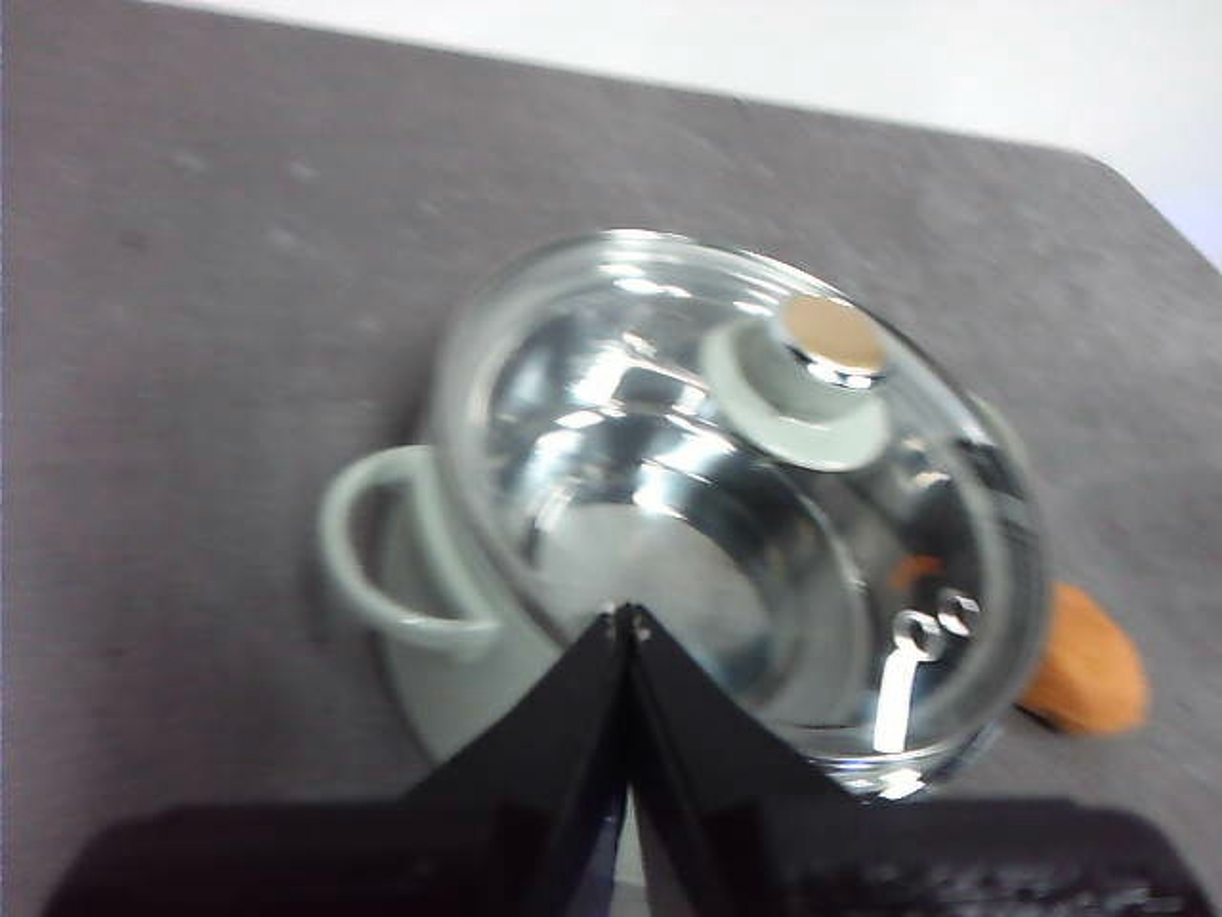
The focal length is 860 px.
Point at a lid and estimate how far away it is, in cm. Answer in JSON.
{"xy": [680, 430], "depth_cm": 40.7}
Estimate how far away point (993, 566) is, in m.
0.34
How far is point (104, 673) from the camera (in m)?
0.33
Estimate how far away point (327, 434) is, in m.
0.43
